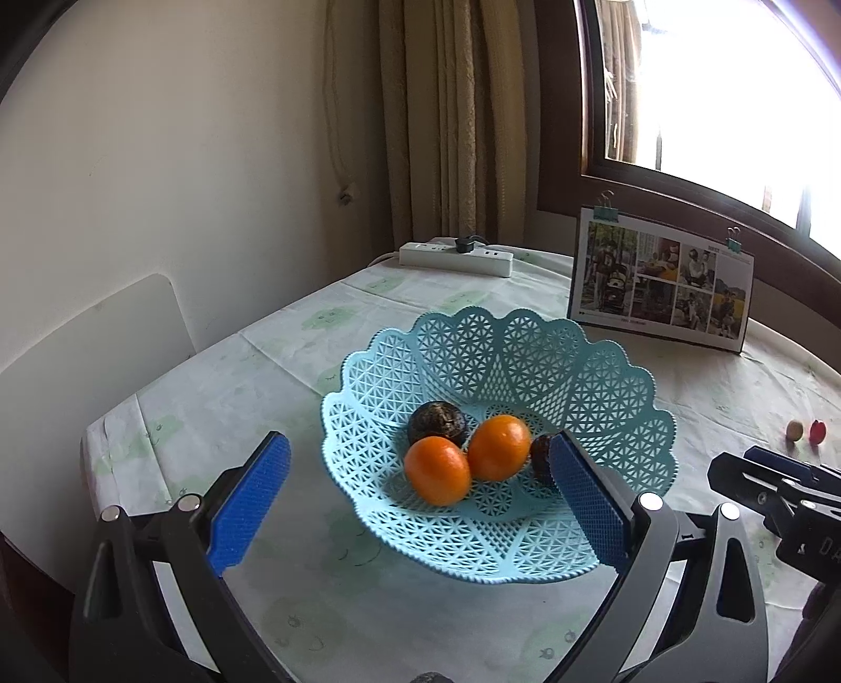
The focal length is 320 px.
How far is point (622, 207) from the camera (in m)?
0.632
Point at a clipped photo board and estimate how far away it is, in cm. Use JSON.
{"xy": [644, 276], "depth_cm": 31.6}
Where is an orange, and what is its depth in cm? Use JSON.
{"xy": [436, 468], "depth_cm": 16.3}
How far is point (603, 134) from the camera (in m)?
0.642
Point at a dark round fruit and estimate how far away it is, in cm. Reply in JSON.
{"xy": [436, 418], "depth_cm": 20.3}
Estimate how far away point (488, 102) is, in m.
0.595
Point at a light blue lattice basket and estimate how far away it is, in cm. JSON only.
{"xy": [526, 366], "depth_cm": 25.6}
